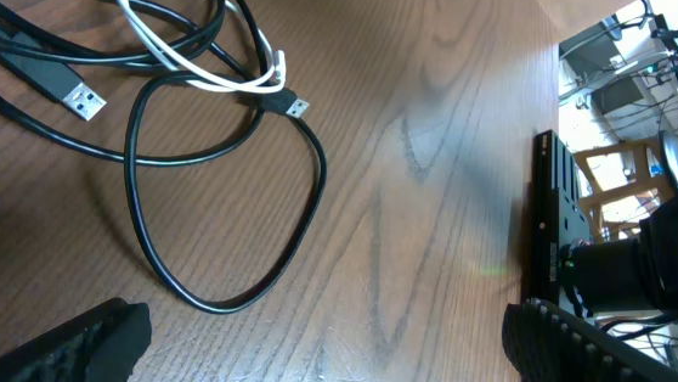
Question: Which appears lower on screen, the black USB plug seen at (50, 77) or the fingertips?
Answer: The fingertips.

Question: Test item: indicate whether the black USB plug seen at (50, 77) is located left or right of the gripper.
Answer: Left.

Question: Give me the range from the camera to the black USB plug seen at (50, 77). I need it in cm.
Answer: 16.4 centimetres.

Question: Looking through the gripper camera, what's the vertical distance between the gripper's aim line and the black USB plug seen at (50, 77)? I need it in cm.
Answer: 4.0 centimetres up.

